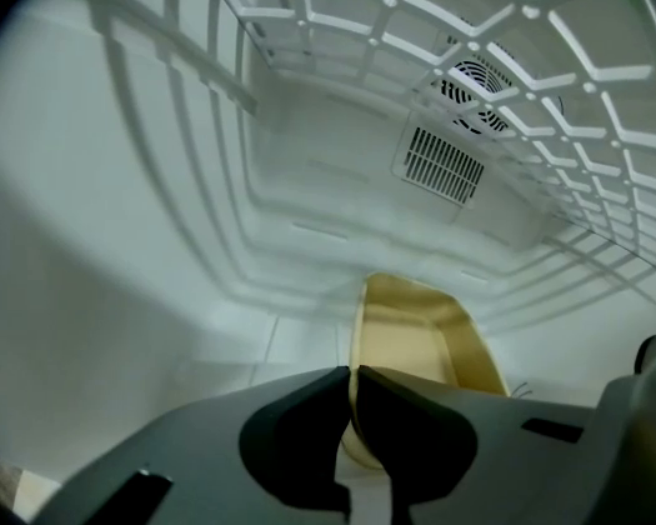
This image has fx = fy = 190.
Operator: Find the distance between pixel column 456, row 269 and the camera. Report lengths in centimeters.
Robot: 20.7
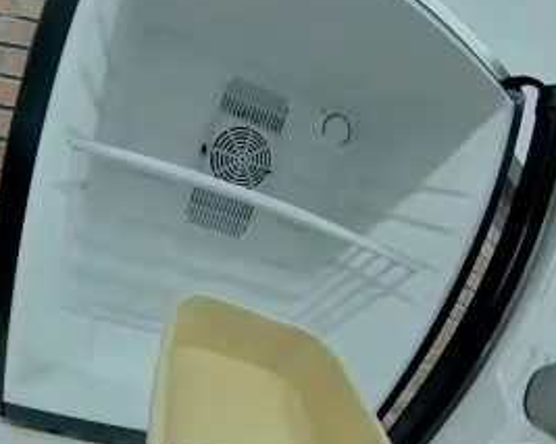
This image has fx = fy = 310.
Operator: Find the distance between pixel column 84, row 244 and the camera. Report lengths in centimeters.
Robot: 35.4
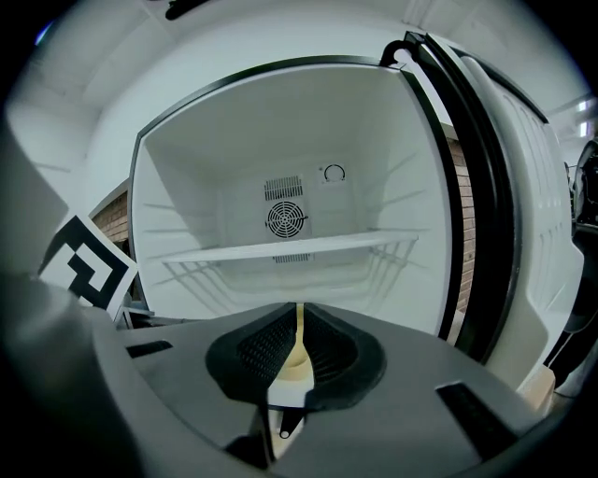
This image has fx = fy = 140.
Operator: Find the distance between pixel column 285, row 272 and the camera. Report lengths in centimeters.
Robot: 33.3
